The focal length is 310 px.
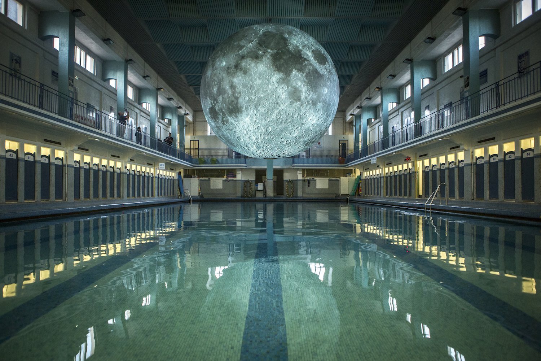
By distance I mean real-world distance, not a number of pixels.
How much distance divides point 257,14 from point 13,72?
10223 mm

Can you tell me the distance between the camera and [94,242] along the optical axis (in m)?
5.02

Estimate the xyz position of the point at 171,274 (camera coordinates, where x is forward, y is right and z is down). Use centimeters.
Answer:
(304, -97, 93)

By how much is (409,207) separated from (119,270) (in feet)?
48.4

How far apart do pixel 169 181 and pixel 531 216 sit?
26509 mm

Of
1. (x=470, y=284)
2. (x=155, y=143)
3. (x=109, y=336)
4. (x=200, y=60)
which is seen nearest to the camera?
(x=109, y=336)

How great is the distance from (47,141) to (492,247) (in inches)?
629

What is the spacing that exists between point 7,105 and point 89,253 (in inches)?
332

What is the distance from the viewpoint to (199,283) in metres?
2.78

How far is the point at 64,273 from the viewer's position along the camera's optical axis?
3123mm

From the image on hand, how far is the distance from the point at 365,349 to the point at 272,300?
877mm

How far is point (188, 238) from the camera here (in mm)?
5523

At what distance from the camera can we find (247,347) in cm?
165

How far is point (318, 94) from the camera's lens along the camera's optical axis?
287 centimetres

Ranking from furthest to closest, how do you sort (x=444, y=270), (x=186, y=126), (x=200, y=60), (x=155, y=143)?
(x=186, y=126)
(x=155, y=143)
(x=200, y=60)
(x=444, y=270)

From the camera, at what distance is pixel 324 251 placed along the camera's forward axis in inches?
168

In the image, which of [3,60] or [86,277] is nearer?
[86,277]

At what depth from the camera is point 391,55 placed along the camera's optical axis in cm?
1941

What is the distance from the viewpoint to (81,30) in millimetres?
14648

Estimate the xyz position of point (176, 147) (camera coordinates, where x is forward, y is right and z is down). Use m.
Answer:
(28.84, -8.78, -3.10)

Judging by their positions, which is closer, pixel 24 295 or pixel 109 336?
pixel 109 336

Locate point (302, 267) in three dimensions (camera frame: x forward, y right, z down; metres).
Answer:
(3.37, 0.35, 0.95)

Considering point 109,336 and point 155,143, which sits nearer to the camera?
point 109,336
